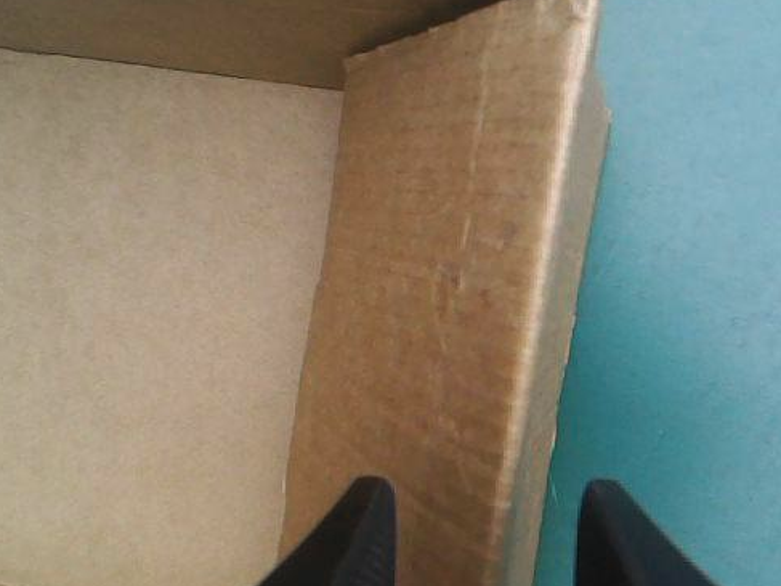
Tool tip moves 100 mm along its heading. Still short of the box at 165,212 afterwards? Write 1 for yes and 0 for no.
1

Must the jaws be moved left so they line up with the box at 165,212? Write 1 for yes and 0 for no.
1

